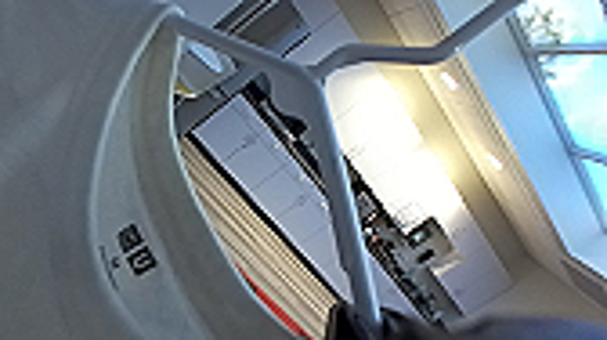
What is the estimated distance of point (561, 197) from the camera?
4.45 metres

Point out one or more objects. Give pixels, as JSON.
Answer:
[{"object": "thin white hanger", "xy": [337, 189]}, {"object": "white garment", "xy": [74, 182]}]
